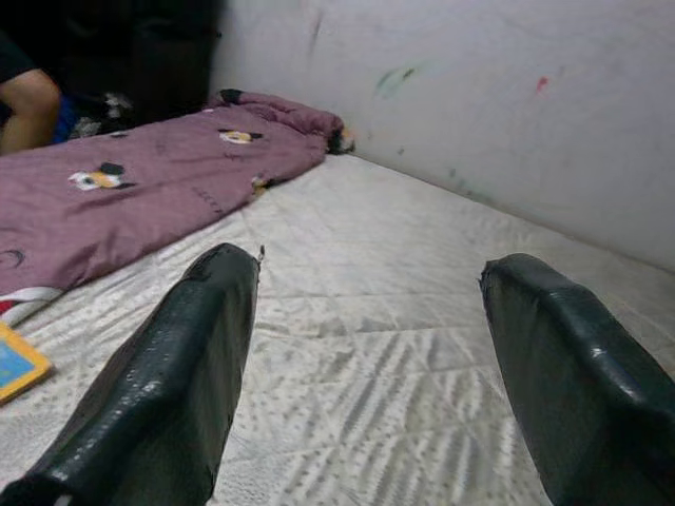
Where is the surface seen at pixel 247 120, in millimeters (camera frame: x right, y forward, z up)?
(-293, 1378, 421)

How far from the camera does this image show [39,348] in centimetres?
55.0

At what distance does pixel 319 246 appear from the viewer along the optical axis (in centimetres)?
90.3

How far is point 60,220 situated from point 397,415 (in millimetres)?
645

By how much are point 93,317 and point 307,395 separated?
0.328 meters

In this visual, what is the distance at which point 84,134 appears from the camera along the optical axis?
1427mm

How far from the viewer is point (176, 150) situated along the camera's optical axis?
1101mm

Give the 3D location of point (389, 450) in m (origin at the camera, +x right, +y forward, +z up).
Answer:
(0.064, 0.531, -0.249)

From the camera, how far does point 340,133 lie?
138.4 centimetres

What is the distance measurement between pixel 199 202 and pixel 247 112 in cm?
64.3

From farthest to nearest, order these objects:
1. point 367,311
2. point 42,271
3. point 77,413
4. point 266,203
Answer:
point 266,203
point 367,311
point 42,271
point 77,413

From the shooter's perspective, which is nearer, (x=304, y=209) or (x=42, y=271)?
(x=42, y=271)

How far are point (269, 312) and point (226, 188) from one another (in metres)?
0.404

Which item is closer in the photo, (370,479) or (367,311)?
(370,479)

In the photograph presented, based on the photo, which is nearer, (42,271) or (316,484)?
(316,484)

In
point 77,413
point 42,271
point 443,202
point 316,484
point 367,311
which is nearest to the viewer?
point 77,413

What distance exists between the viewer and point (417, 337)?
72.3 cm

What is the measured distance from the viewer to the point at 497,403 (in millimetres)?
640

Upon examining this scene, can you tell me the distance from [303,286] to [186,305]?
71.0cm

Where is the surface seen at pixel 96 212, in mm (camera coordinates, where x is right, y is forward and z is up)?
(-443, 781, 71)

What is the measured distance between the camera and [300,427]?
1.739 feet

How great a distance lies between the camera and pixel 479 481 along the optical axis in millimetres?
524

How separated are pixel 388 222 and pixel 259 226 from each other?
33.0 centimetres
